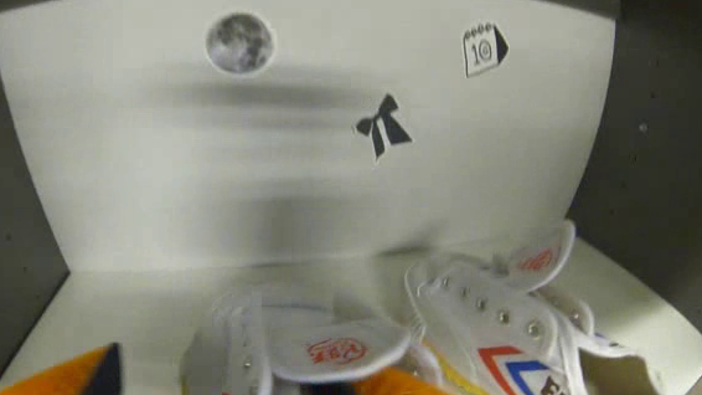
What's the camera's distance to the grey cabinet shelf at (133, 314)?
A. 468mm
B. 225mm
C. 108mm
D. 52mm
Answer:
B. 225mm
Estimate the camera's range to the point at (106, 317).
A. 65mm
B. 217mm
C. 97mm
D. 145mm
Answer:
B. 217mm
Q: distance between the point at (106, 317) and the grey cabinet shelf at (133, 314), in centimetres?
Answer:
2.0cm
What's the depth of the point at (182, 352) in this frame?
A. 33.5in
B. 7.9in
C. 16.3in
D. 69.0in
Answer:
B. 7.9in
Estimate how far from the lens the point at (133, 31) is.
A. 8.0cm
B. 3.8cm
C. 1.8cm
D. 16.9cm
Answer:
D. 16.9cm
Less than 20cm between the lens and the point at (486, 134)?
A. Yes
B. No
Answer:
B. No
